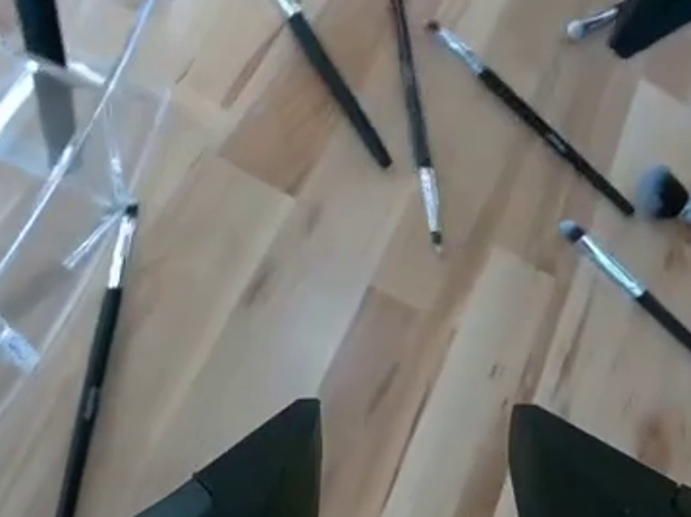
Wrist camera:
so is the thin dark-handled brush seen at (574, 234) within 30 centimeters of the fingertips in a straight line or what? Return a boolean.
True
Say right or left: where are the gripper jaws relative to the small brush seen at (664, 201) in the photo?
Left
